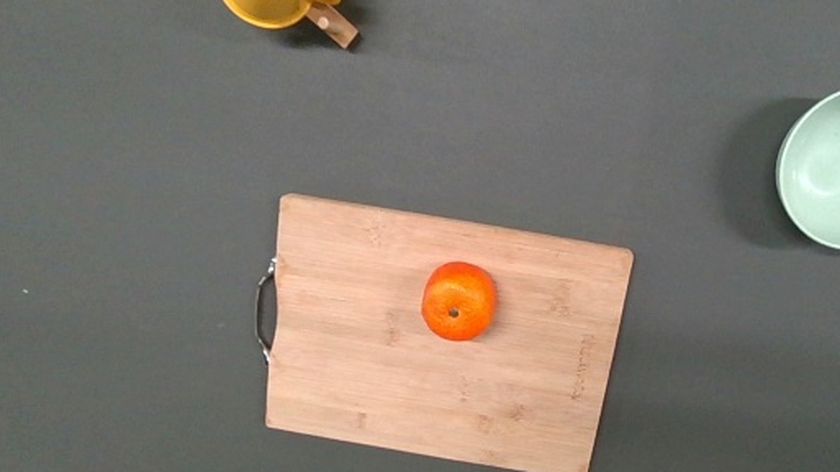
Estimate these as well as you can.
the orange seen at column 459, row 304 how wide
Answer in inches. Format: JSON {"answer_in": 2.5}
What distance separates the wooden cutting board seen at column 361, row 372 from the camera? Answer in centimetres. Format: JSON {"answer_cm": 62.6}
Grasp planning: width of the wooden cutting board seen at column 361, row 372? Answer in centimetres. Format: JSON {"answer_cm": 32.6}
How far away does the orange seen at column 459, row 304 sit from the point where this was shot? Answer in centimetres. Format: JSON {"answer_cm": 54.6}
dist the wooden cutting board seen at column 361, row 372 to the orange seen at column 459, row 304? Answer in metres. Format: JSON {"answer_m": 0.149}
